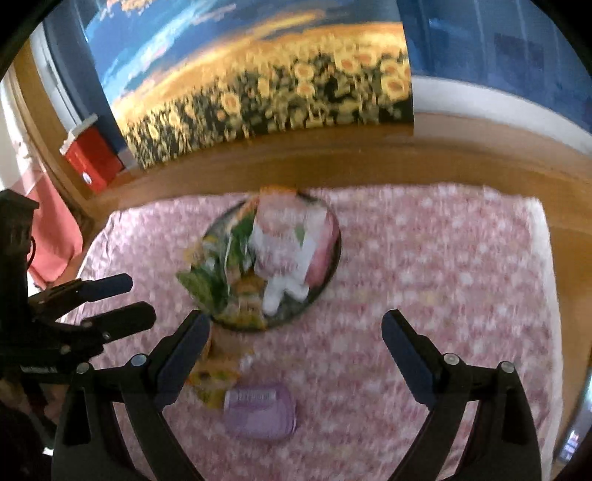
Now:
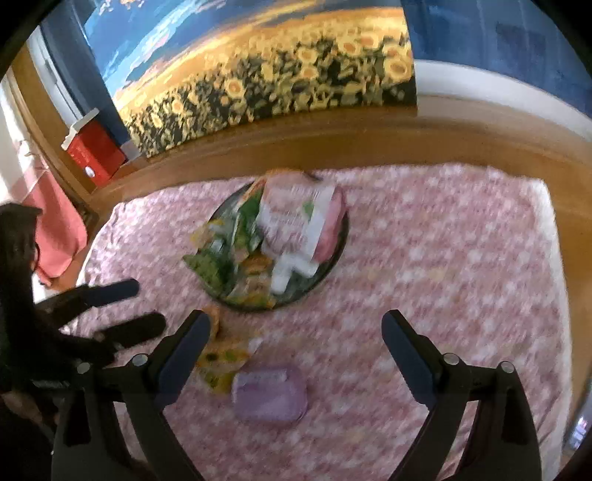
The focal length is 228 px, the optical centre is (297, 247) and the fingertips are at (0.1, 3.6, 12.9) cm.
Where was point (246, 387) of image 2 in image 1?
[237, 404]
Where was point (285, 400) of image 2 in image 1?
[275, 418]
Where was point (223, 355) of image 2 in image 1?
[215, 373]
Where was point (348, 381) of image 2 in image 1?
[337, 401]
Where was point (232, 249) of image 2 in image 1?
[224, 269]
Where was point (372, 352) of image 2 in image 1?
[360, 373]
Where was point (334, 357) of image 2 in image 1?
[323, 378]
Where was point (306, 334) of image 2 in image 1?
[297, 355]
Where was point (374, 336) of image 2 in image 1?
[363, 358]
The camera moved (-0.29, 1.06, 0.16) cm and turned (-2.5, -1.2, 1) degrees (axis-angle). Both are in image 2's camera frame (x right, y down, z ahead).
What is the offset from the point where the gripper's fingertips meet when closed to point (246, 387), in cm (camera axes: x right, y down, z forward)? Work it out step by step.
In image 1: (237, 404)
Lens distortion: too large to triangulate
Depth ≈ 14.9 cm
Right of the camera ≈ -3.9 cm
Down from the camera ≈ 10.8 cm
Offset = (right, down, depth) - fingertips = (-3.9, 10.8, 14.9) - (0.1, 3.6, 12.9) = (-4.0, 7.2, 2.0) cm
Between the fingers? no
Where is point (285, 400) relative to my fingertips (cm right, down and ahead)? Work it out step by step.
In image 1: (275, 418)
Lens distortion: too large to triangulate
Depth ≈ 13.8 cm
Right of the camera ≈ -0.8 cm
Down from the camera ≈ 11.1 cm
Offset = (right, down, depth) - fingertips = (-0.8, 11.1, 13.8) - (0.1, 3.6, 12.9) = (-0.9, 7.5, 0.9) cm
Between the fingers? no
